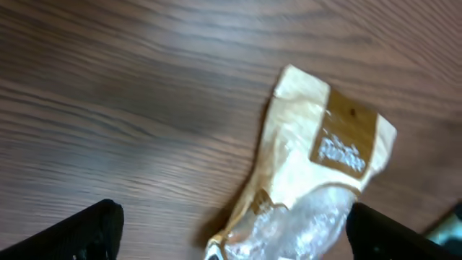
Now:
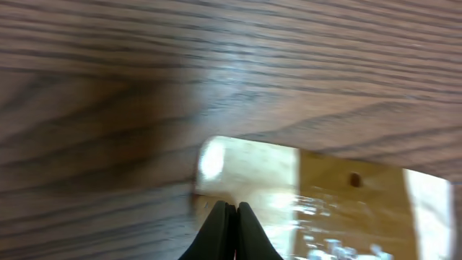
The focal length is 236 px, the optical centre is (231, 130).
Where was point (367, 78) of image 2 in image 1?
[421, 54]
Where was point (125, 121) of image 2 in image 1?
[313, 30]
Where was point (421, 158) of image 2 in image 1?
[422, 111]
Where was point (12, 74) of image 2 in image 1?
out of view
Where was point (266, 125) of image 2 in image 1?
[368, 60]
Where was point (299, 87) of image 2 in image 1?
[391, 46]
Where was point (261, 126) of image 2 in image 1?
[366, 60]
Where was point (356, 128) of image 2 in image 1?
[403, 81]
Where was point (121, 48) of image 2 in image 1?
out of view
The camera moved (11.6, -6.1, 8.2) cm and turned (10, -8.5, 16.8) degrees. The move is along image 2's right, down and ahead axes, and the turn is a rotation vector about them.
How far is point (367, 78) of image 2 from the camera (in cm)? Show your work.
Same point in image 1: (421, 54)
Lens distortion: small
With the camera's turn undone = (421, 54) rotated by (-10, 8.5, -16.8) degrees = (443, 31)
Shift in x = 443 − 367 = 76 px
Pixels from centre = 443 − 231 = 212 px
Depth = (focal length × move right − pixels from centre × move ahead) ÷ shift = (236 × 11.6 − 212 × 8.2) ÷ 76 = (2737.6 − 1738.4) ÷ 76 = 999.2 ÷ 76 = 13.1 cm
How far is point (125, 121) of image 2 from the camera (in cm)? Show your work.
Same point in image 1: (313, 30)
Lens distortion: small
With the camera's turn undone = (313, 30) rotated by (-10, 8.5, -16.8) degrees = (320, 48)
Shift in x = 320 − 125 = 195 px
Pixels from centre = 320 − 231 = 89 px
Depth = (focal length × move right − pixels from centre × move ahead) ÷ shift = (236 × 11.6 − 89 × 8.2) ÷ 195 = (2737.6 − 729.8) ÷ 195 = 2007.8 ÷ 195 = 10.3 cm
